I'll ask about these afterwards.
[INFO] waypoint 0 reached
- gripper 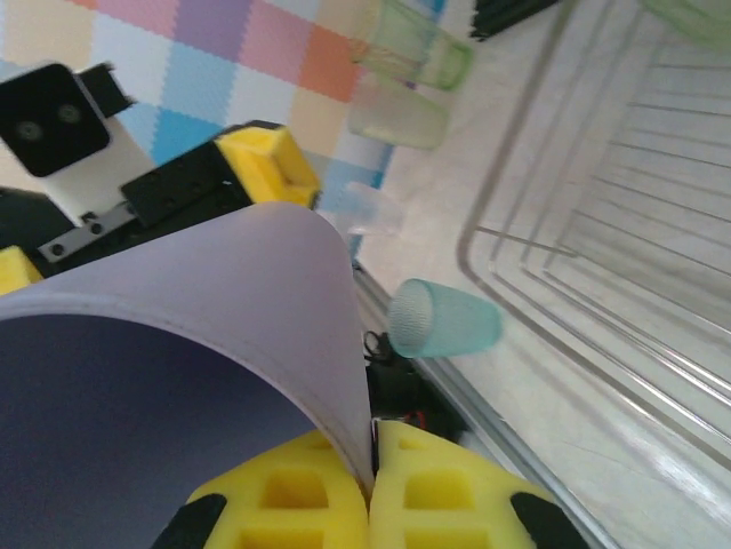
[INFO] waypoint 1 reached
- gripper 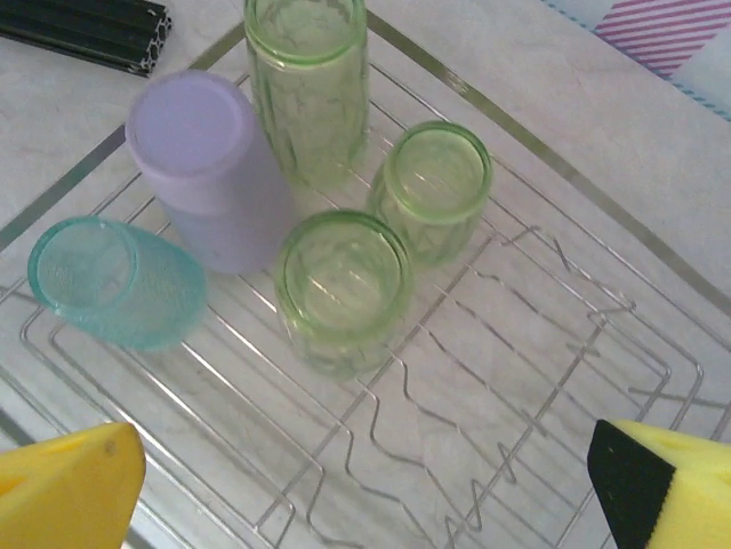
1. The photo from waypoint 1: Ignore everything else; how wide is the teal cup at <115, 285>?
6.3 cm
